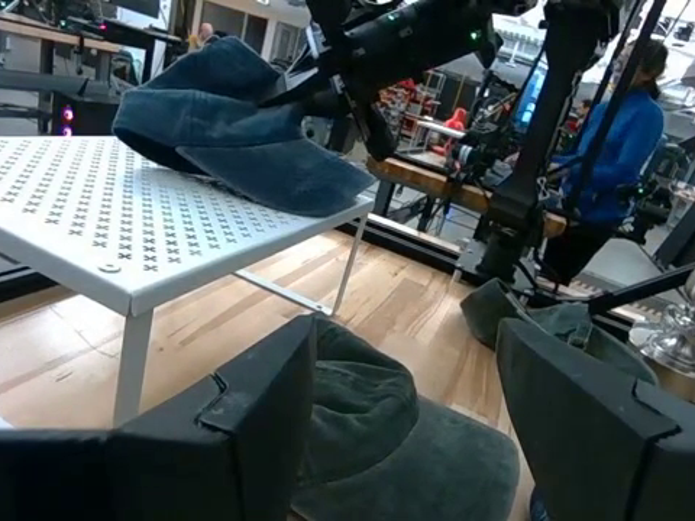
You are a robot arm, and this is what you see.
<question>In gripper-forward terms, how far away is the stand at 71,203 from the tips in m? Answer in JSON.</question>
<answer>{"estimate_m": 0.160}</answer>
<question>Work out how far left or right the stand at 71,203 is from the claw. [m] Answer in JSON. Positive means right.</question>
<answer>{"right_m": -0.176}</answer>
